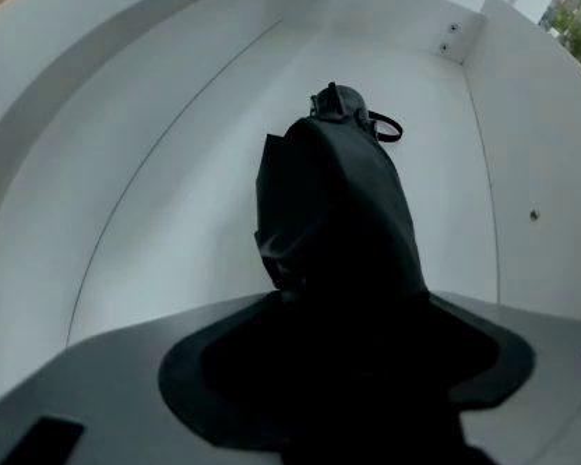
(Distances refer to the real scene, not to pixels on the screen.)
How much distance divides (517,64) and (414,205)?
0.158 metres

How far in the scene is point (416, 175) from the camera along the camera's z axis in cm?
13.0

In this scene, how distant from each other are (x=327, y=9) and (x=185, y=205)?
0.301 m

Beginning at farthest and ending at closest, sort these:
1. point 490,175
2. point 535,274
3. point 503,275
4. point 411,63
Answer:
point 411,63, point 490,175, point 503,275, point 535,274

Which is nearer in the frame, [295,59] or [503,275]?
[503,275]

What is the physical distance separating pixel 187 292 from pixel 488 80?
0.314m

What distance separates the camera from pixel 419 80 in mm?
160

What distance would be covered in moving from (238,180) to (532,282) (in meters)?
0.197

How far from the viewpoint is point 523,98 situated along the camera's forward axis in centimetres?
7.2

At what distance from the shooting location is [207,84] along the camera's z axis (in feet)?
0.612

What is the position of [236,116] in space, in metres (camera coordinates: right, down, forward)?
(-0.051, -0.096, 0.168)

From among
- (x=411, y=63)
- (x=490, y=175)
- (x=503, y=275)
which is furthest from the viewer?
(x=411, y=63)

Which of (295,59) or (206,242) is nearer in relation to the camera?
(206,242)

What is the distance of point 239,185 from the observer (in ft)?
0.484

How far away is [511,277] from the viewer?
0.086m

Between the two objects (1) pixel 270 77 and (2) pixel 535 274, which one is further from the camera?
(1) pixel 270 77

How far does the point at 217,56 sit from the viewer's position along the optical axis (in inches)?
6.79

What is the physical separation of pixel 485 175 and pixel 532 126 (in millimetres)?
57

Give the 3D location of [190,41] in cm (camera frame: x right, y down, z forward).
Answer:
(-9.6, -15.1, 13.3)

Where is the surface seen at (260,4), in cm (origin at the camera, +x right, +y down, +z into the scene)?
(-5.7, -25.9, 16.8)

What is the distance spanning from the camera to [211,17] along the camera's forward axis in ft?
0.433

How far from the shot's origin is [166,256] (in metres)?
0.140

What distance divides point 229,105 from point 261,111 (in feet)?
0.108
